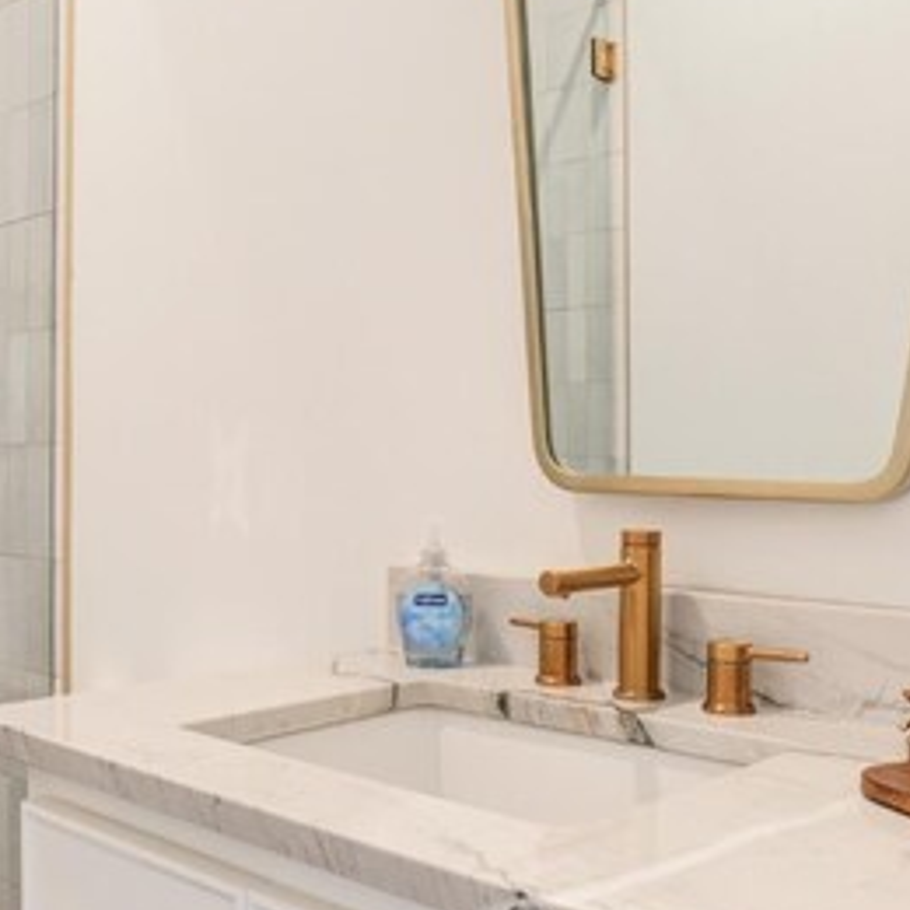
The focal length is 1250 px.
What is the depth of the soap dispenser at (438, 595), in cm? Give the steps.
Endpoints: (433, 537), (433, 669)
Physical size ~ 14.0 cm
Apparent size = 669 - 537 = 132 px
Depth = focal length * physical size / apparent size = 1250 * 14.0 / 132 = 132.6 cm
